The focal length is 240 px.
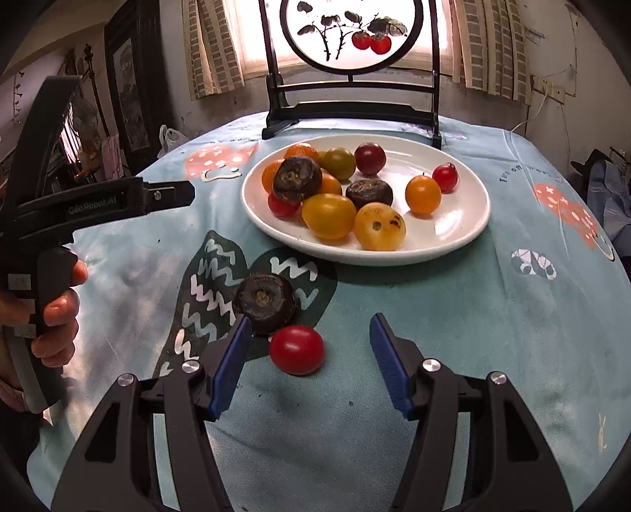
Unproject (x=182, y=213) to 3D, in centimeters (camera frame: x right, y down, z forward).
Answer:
(-16.6, -5.6, 27.5)

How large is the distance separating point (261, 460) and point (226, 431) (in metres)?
0.027

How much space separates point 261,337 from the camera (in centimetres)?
15.2

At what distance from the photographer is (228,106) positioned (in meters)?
1.131

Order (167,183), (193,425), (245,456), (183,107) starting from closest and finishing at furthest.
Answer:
(193,425)
(245,456)
(167,183)
(183,107)

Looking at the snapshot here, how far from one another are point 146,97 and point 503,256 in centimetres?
177.7

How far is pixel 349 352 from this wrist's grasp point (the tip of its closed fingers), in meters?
0.030

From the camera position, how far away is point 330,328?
0.150 m

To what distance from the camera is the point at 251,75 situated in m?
0.963

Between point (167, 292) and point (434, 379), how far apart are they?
0.211 m

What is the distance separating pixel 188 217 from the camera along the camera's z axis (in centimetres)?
26.6

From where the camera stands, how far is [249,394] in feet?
0.407

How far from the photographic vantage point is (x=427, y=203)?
203mm

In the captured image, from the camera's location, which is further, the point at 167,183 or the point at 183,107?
the point at 183,107

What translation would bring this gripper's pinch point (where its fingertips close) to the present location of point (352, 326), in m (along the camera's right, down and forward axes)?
(0.024, 0.007, 0.019)

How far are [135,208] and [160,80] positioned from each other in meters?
1.723

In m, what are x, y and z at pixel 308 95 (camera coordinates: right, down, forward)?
(-0.021, -0.771, 0.972)

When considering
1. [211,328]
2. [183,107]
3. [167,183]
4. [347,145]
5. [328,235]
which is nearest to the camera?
[167,183]

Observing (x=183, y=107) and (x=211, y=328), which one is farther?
(x=183, y=107)

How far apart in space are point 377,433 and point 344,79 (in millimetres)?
1174

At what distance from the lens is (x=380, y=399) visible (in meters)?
0.112

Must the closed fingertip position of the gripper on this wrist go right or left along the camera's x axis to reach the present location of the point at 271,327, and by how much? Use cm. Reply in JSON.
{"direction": "left", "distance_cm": 2.6}

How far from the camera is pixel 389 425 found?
0.328 feet

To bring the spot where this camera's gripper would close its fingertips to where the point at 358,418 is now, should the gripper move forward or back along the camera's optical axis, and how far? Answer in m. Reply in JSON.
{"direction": "back", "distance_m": 0.022}

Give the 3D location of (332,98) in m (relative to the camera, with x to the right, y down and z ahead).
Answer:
(0.091, -0.736, 0.947)

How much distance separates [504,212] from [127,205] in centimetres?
30.8

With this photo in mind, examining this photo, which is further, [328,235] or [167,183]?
[328,235]
